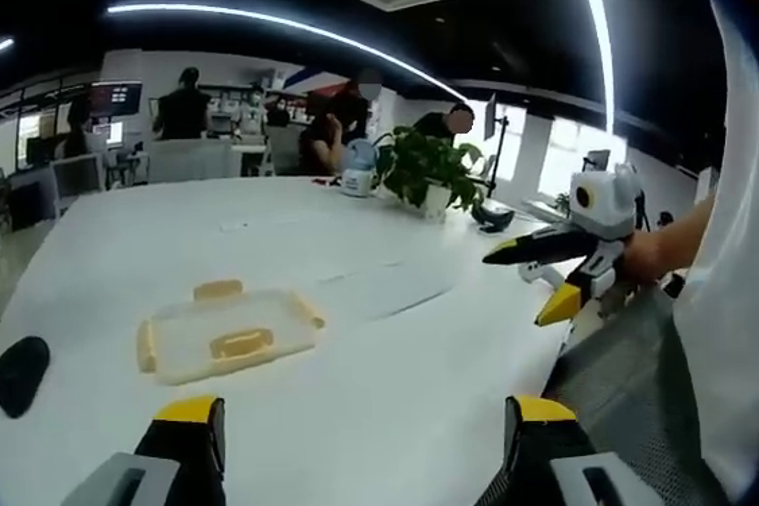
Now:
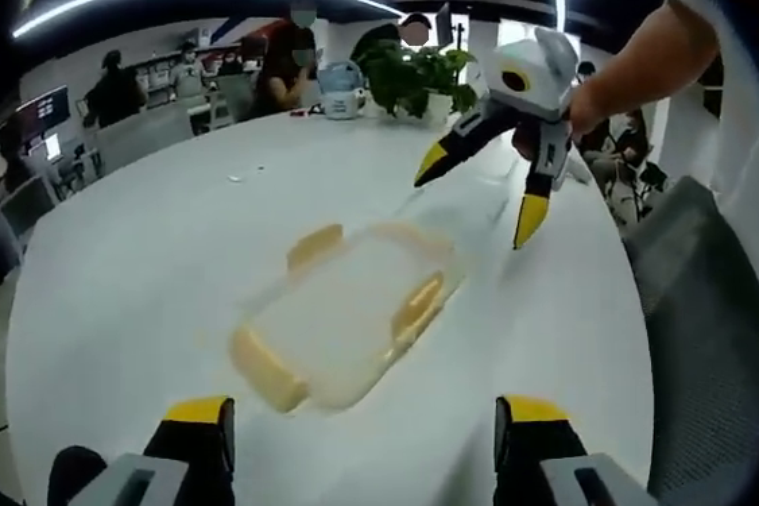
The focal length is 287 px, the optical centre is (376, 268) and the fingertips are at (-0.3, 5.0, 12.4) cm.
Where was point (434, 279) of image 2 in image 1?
[257, 332]
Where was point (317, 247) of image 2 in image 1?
[222, 292]
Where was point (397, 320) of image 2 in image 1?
[214, 346]
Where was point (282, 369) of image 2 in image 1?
[150, 346]
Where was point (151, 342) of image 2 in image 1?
[105, 311]
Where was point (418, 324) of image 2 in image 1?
[238, 359]
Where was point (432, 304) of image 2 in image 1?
[257, 351]
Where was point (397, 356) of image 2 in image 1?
[218, 373]
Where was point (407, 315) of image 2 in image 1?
[224, 347]
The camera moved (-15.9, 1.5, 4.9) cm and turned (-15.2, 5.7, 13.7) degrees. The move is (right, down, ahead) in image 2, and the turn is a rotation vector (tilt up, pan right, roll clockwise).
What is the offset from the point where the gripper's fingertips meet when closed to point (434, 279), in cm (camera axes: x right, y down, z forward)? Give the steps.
In image 1: (257, 332)
Lens distortion: small
Without the rotation = (257, 332) rotated by (15.2, -5.7, -13.7) degrees = (237, 286)
Shift in x = 237 - 434 = -197 px
Pixels from centre = 237 - 376 = -139 px
Depth = (focal length * move right - pixels from centre * move ahead) / shift = (287 * (-15.9) - (-139) * 4.9) / (-197) = (-4563.3 - (-681.1)) / (-197) = -3882.2 / (-197) = 19.7 cm
Right of the camera = (x - centre x) * depth / focal length = (434 - 376) * 19.7 / 287 = 4.0 cm
Down from the camera = (y - centre y) * depth / focal length = (279 - 268) * 19.7 / 287 = 0.8 cm
Offset = (right, down, depth) - fingertips = (4.0, 0.8, 19.7) - (-0.3, 5.0, 12.4) = (4.3, -4.2, 7.3) cm
Between the fingers? no
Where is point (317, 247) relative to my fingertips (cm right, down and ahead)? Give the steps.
In image 1: (222, 292)
Lens distortion: too large to triangulate
Estimated depth ≈ 22.3 cm
Right of the camera = (x - centre x) * depth / focal length = (317 - 376) * 22.3 / 287 = -4.6 cm
Down from the camera = (y - centre y) * depth / focal length = (247 - 268) * 22.3 / 287 = -1.6 cm
Offset = (right, down, depth) - fingertips = (-4.6, -1.6, 22.3) - (-0.3, 5.0, 12.4) = (-4.3, -6.6, 9.9) cm
Between the fingers? no
